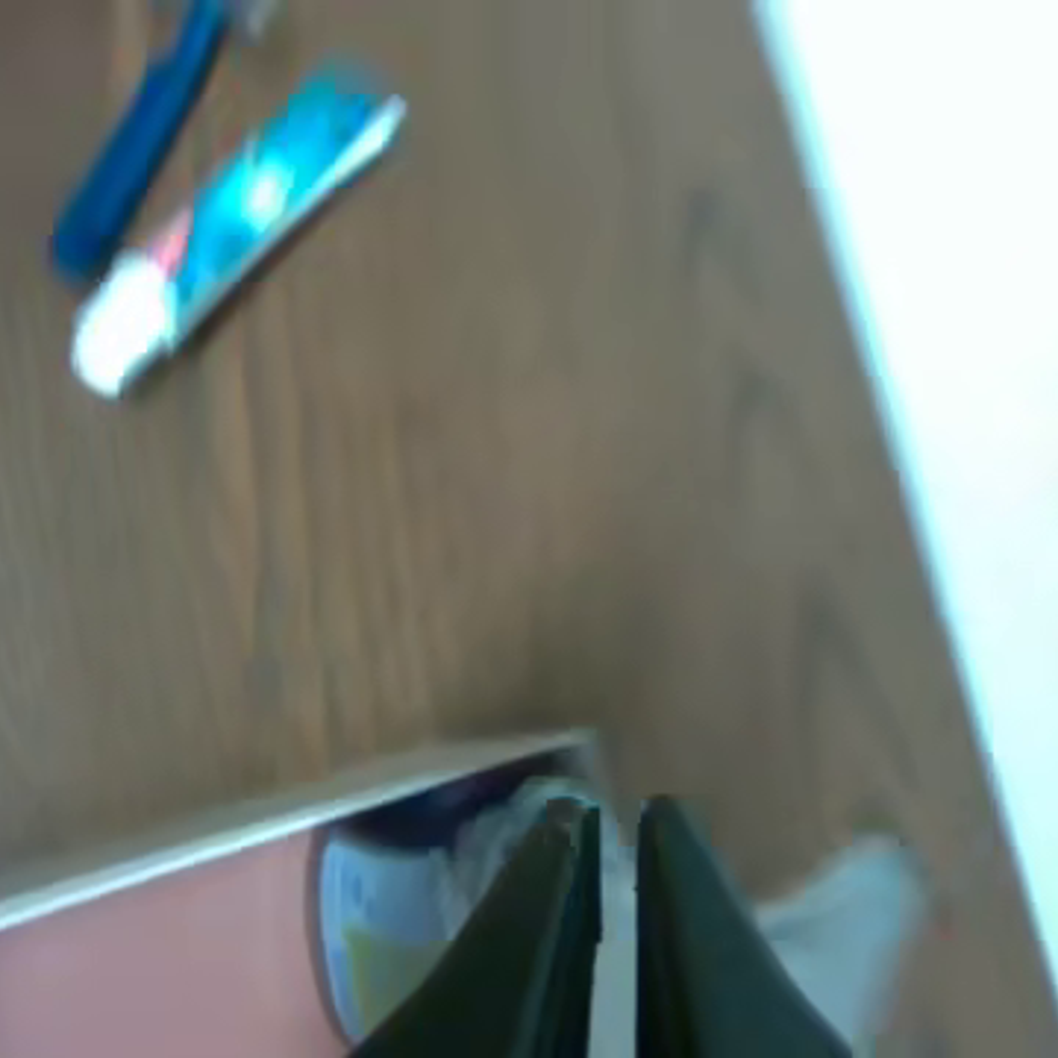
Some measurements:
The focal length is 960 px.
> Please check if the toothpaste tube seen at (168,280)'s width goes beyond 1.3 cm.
yes
